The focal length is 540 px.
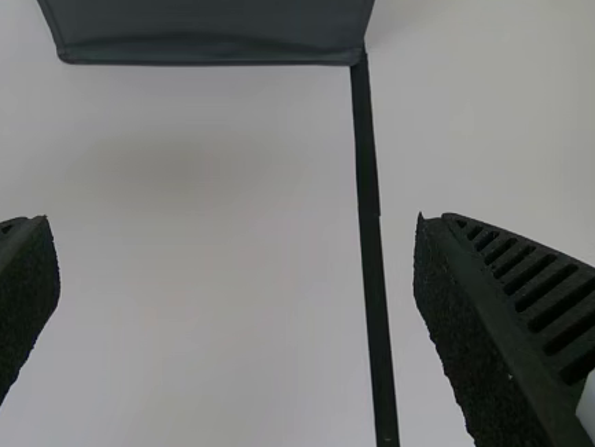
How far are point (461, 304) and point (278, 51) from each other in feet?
1.505

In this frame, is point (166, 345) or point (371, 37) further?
point (371, 37)

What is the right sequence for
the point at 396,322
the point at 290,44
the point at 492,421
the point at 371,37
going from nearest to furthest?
the point at 492,421
the point at 396,322
the point at 290,44
the point at 371,37

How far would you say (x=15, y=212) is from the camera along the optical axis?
450mm

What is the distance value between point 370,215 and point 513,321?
39.4 cm

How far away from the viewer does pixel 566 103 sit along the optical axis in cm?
53.8

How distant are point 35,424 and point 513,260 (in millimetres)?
397

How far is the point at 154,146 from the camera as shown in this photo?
1.583ft

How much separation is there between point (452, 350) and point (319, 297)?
1.143ft

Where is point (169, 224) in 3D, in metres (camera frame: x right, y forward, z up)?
(-0.109, 0.456, -0.001)

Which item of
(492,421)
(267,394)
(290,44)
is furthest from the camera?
(290,44)

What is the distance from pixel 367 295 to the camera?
1.467 feet

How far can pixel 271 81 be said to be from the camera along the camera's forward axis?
0.519 metres

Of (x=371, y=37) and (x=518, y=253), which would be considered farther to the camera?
(x=371, y=37)

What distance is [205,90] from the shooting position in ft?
1.672

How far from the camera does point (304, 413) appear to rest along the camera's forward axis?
40.9cm

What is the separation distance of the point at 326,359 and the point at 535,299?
1.146ft

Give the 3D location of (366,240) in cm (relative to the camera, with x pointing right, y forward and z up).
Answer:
(5.8, 46.6, -1.4)

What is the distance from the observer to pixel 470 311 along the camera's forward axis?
0.088 meters

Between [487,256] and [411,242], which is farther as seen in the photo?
[411,242]

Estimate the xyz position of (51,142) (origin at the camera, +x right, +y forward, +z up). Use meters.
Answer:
(-0.223, 0.476, 0.073)

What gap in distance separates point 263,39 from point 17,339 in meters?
0.442

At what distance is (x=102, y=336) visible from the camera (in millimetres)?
417
